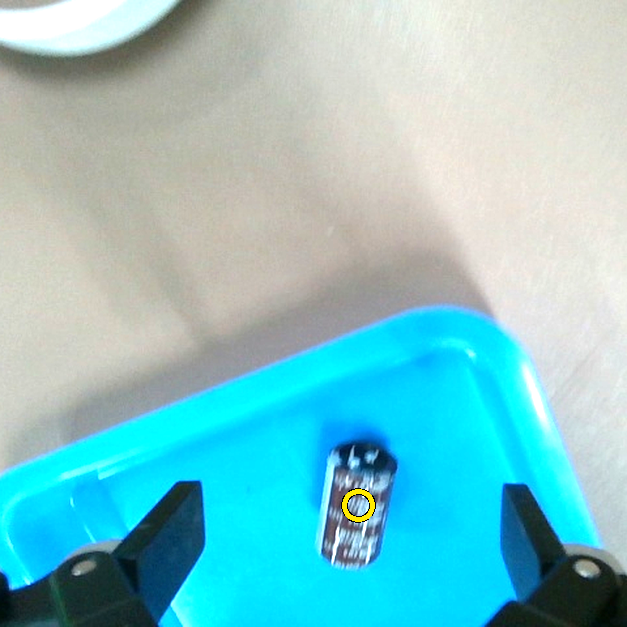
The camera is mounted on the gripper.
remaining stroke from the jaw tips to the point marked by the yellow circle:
3.9 cm
